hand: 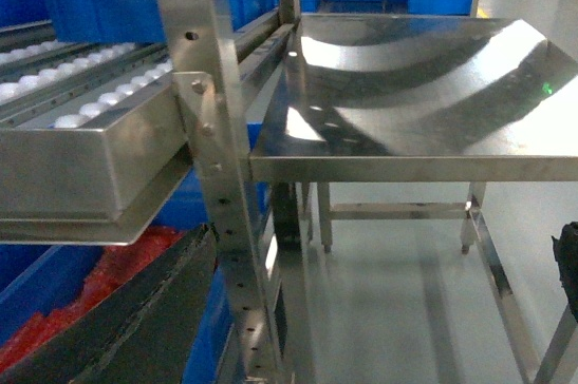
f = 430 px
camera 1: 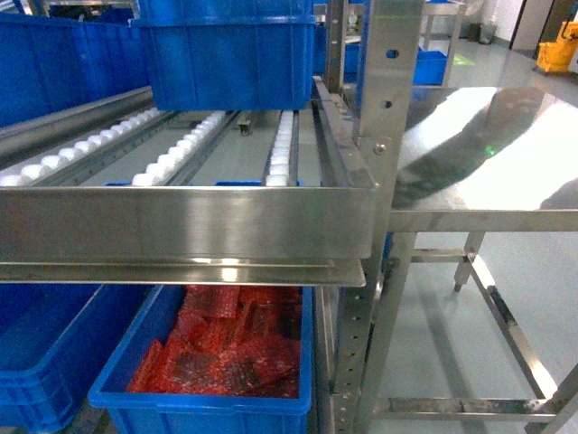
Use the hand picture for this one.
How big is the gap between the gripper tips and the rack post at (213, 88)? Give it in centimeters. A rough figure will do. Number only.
34
